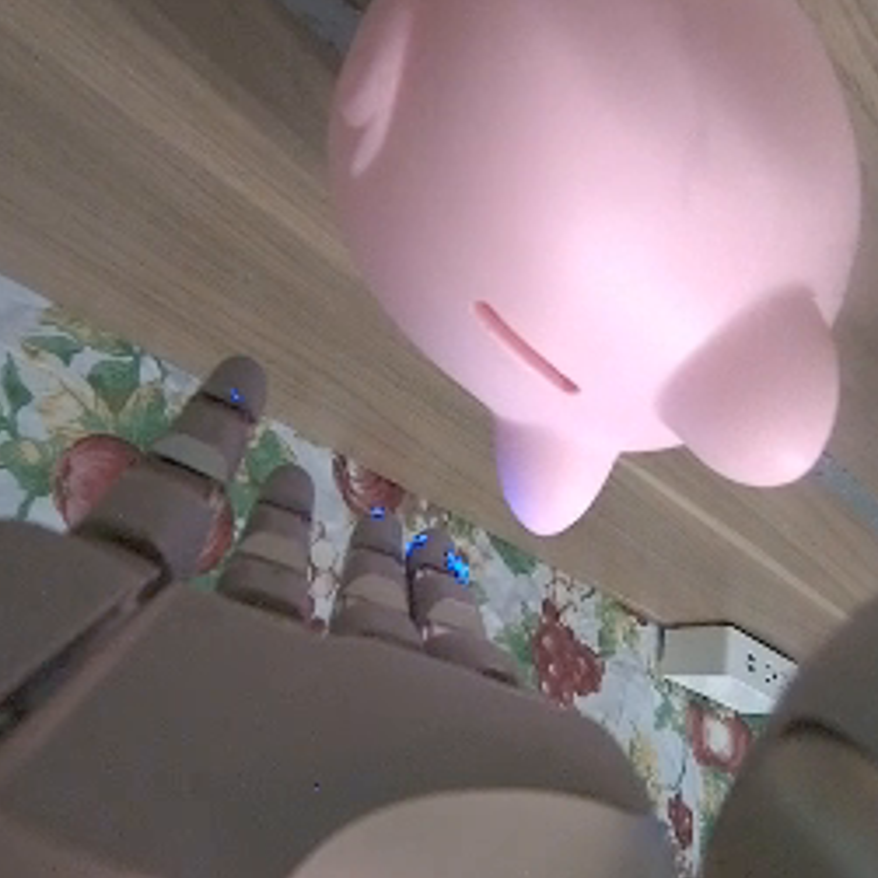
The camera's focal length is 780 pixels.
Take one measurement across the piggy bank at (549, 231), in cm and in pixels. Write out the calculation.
Real span ≈ 10.6 cm
Opposite edges: (399, 327), (824, 56)
Span in the image = √((824 − 399)² + (327 − 56)²) = 504 px
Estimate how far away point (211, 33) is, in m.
0.256
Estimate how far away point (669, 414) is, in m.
0.175
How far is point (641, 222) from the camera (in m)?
0.151
